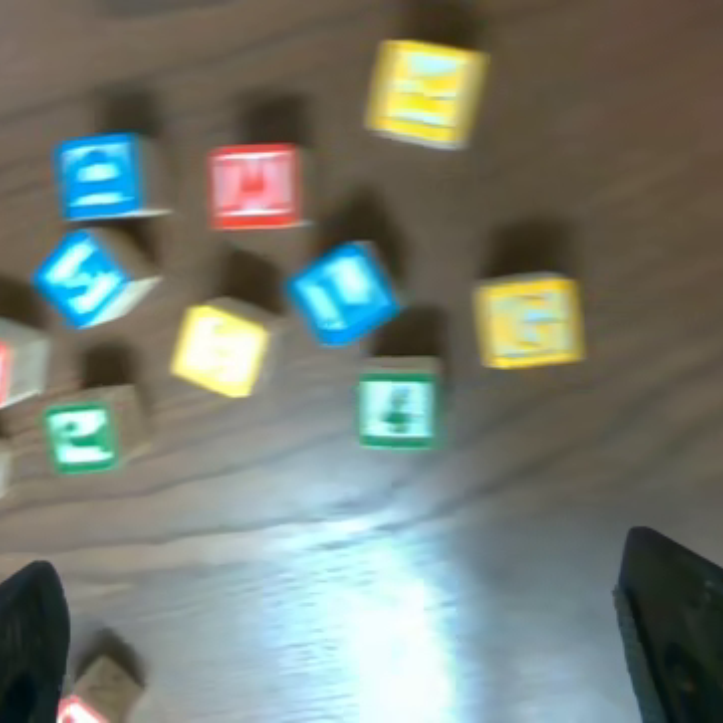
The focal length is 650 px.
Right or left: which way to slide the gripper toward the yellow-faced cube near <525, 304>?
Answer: right
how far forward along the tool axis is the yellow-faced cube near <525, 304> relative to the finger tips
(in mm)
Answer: 148
